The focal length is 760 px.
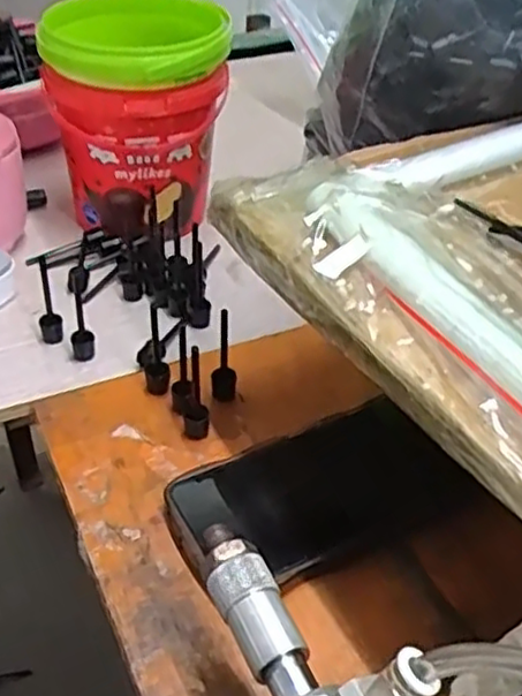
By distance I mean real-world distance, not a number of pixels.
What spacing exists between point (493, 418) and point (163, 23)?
0.46 metres

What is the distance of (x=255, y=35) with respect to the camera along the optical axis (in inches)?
38.99

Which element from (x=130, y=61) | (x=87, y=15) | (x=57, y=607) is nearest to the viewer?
(x=130, y=61)

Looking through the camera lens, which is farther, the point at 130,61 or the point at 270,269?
the point at 130,61

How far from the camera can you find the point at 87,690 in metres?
1.00

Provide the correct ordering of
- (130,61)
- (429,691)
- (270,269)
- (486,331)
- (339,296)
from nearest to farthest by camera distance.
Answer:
(429,691) → (486,331) → (339,296) → (270,269) → (130,61)

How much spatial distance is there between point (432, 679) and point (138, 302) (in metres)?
0.35

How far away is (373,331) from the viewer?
30.5 centimetres

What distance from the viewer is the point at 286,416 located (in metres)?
0.45

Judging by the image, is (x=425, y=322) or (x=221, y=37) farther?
(x=221, y=37)

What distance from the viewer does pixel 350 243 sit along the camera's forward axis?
0.33 m

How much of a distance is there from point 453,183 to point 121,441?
0.738 feet

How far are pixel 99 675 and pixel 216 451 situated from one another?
72.8 centimetres

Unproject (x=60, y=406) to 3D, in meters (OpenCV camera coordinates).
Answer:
(-0.120, 0.035, 0.451)

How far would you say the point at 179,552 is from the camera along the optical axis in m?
0.37

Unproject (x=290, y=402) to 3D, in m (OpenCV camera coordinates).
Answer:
(0.018, 0.033, 0.456)

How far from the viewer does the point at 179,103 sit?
1.688ft

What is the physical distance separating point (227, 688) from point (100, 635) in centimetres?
79.6

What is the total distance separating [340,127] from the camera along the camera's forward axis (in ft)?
1.72

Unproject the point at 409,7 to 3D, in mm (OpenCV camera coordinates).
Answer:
(83, -190, 430)

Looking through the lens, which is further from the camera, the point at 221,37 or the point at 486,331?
the point at 221,37

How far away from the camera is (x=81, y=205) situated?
1.901 ft

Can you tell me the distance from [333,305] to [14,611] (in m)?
0.96
